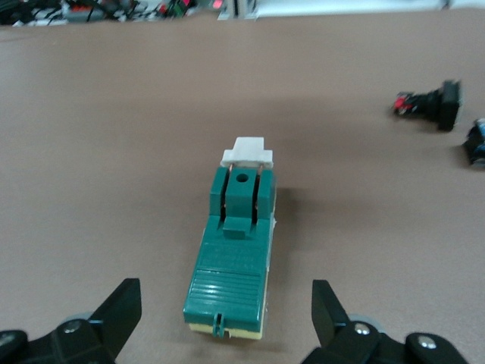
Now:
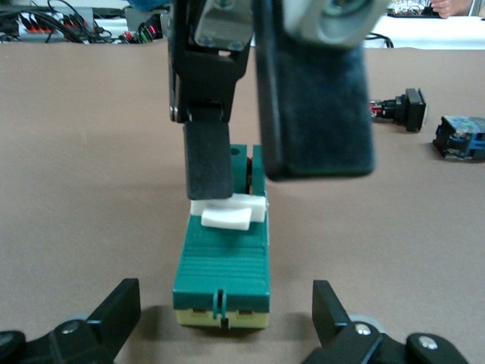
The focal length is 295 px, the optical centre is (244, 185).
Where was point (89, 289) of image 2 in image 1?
hidden
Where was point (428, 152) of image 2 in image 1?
[454, 158]
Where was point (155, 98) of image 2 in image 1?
[185, 90]
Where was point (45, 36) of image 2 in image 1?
[86, 14]
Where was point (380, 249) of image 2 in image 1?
[377, 270]
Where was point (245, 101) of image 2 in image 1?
[271, 92]
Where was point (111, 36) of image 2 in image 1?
[146, 8]
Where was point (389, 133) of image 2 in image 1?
[416, 133]
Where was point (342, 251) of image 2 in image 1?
[340, 270]
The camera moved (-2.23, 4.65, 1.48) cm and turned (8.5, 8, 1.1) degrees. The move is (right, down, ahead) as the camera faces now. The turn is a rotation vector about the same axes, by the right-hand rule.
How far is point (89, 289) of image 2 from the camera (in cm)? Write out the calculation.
Same point in image 1: hidden, so can't triangulate
Estimated depth ≈ 16.0 cm
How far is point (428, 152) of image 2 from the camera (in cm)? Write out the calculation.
Same point in image 1: (454, 158)
Lens distortion: small
With the camera's turn undone = (454, 158) rotated by (-8.5, -8, -1.1) degrees = (397, 199)
Shift in y = 199 − 152 = 47 px
Pixels from centre = 199 − 185 = 14 px
Depth = (focal length × move down − pixels from centre × move ahead) / shift = (295 × 4.65 − 14 × 1.48) / 47 = (1371.75 − 20.72) / 47 = 1351.03 / 47 = 28.7 cm
